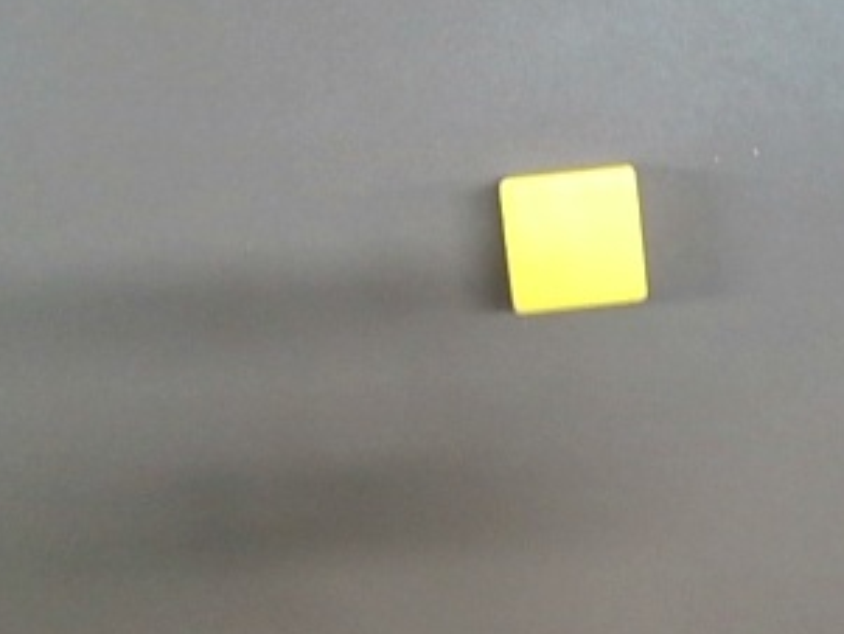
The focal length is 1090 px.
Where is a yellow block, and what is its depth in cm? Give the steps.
Position in the image: (573, 225)
Endpoints: (505, 247), (641, 232)
Size in pixels = sqrt((641 - 505)**2 + (247 - 232)**2) = 137 px
Physical size ~ 5.0 cm
Distance from the camera = focal length * physical size / size in pixels = 1090 * 5.0 / 137 = 39.8 cm
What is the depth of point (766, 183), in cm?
43.5
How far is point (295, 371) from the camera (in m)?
0.449
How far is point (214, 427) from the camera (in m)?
0.453
